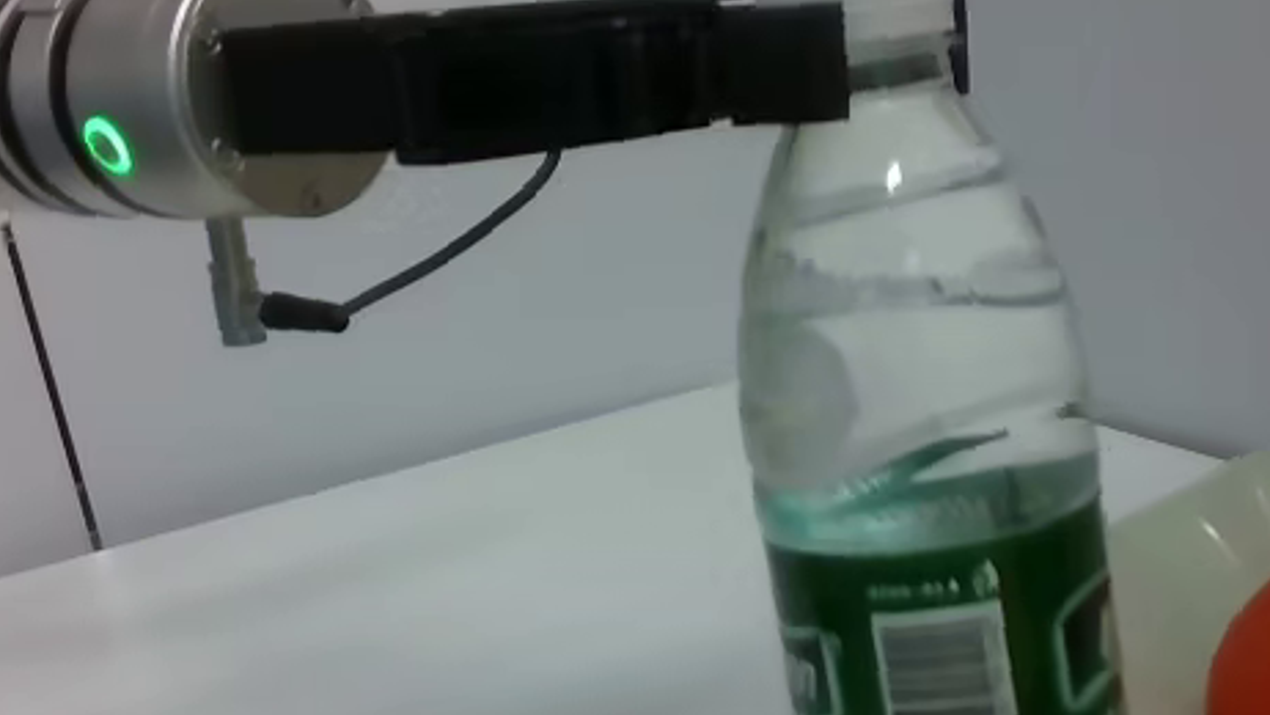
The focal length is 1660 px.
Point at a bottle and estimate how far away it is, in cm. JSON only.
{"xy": [916, 430], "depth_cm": 28.6}
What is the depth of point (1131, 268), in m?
0.692
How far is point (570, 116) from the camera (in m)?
0.288
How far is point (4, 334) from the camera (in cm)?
77.7
